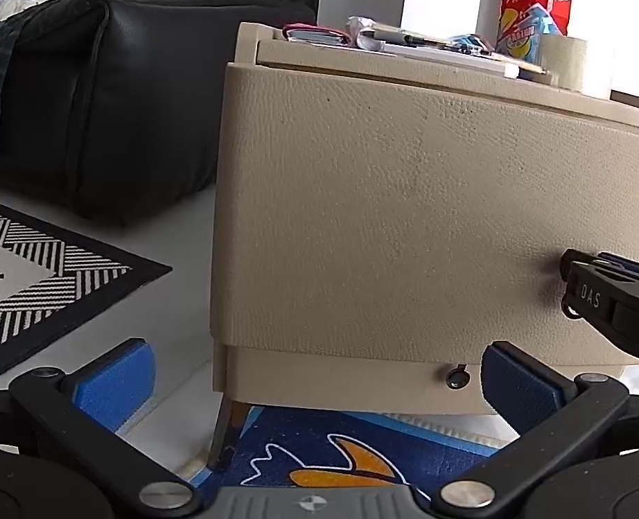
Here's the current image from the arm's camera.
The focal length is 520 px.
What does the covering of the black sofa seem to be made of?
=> Leather or imitation leather
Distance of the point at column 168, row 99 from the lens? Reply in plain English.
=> It's about 986 millimetres away.
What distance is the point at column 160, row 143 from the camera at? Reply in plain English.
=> That's 1012 millimetres.
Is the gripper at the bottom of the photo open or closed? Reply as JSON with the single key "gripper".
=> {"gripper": "open"}
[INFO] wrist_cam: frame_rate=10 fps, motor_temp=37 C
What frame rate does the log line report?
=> 10 fps
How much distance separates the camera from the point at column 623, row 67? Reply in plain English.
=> Maybe 1001 millimetres.
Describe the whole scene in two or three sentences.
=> A beige cabinet with a textured front stands in the middle of a room, with assorted small items and a roll on top. A black sofa and a black-and-white patterned rug are on the left, and a blue mat with an orange design lies below the cabinet. Black gripper fingers with blue pads reach in from the bottom, and another black device marked "DAS" is at the right edge.
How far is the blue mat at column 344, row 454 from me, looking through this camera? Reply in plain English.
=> About 589 millimetres from the camera.
